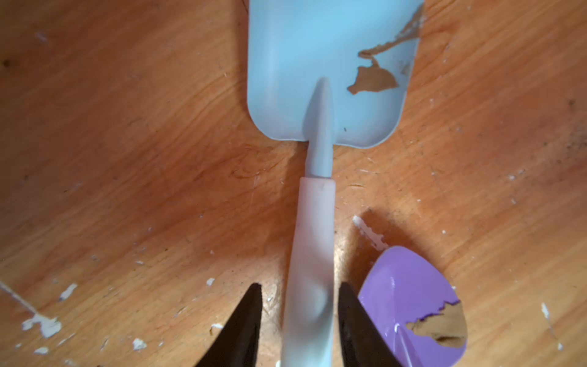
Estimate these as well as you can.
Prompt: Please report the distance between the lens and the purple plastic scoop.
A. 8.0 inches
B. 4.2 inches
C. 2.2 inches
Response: B.

